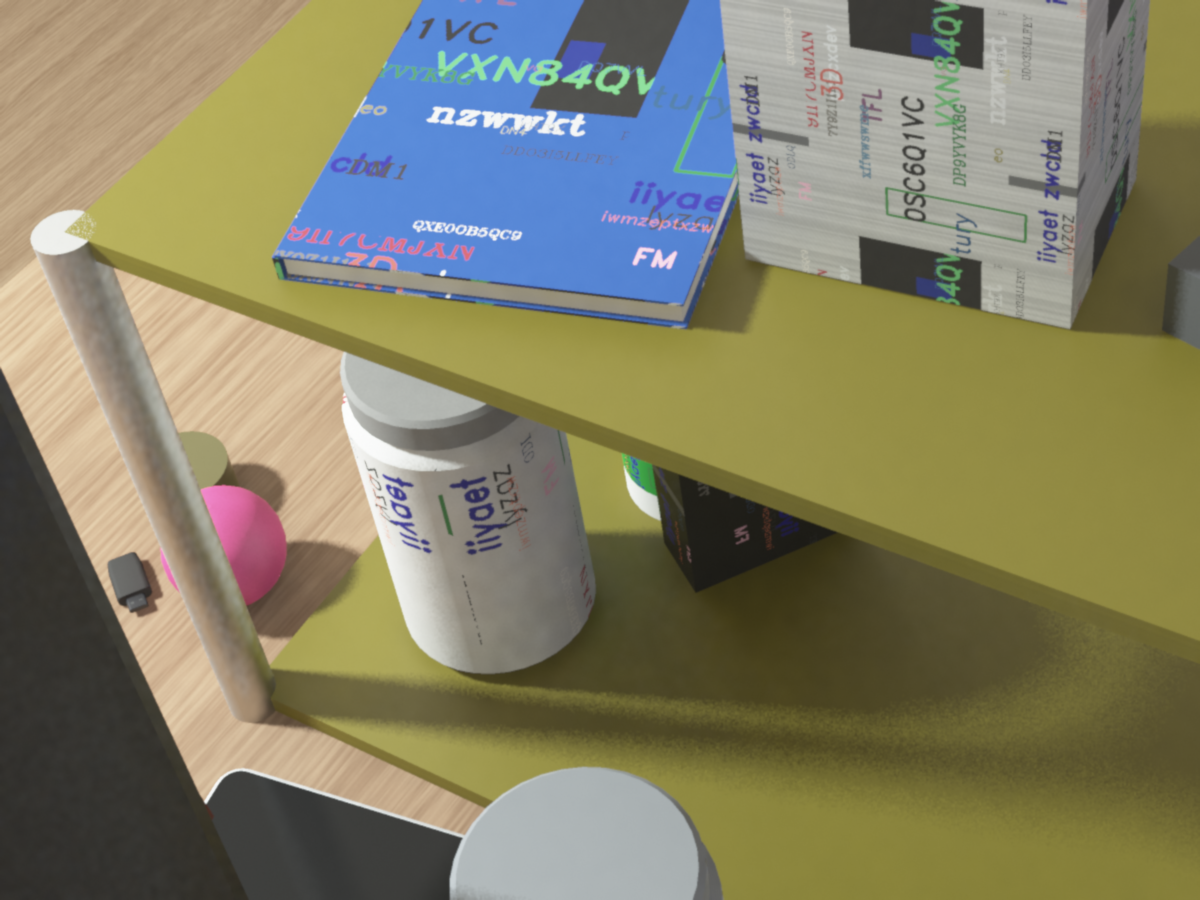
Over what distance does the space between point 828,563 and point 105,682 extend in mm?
373

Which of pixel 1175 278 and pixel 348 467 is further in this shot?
pixel 348 467

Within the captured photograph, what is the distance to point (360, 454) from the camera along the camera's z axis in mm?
746

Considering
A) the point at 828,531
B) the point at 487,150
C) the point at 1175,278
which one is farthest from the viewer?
the point at 828,531

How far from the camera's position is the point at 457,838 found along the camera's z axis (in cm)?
77.1

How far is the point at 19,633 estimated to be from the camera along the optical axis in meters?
0.474

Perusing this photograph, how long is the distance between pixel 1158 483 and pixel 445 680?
0.360 meters

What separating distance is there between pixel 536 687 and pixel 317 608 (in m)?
0.102

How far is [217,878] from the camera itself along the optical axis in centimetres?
61.6

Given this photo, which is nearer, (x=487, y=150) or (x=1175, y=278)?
(x=1175, y=278)

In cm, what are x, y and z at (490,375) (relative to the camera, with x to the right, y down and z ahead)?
(-3.1, -2.1, 59.0)

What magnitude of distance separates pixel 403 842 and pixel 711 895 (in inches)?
7.84

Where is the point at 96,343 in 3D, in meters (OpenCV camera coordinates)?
(-0.162, -0.034, 0.679)

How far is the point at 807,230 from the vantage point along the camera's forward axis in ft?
1.935

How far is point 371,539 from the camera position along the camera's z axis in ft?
2.912

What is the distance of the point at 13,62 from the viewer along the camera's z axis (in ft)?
7.824

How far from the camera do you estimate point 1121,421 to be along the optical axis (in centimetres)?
54.9
